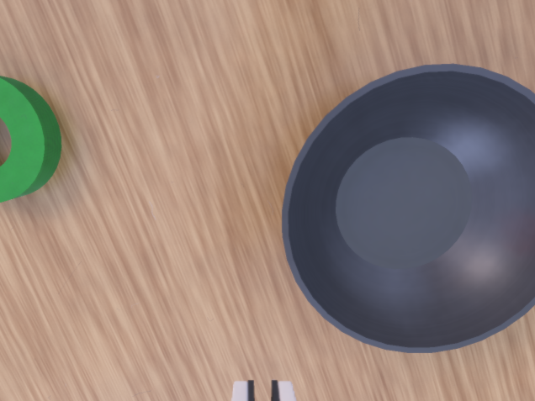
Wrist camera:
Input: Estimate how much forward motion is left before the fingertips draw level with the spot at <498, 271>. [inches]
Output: 3.1 inches.
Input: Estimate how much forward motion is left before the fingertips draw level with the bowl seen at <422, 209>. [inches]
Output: 3.8 inches.
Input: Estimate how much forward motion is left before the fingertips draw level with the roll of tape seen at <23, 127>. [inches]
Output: 3.5 inches.
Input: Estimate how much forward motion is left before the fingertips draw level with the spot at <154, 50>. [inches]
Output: 4.2 inches.
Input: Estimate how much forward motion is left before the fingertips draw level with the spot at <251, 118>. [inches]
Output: 4.1 inches.
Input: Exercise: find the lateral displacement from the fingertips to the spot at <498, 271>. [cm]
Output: 12.4 centimetres to the right.
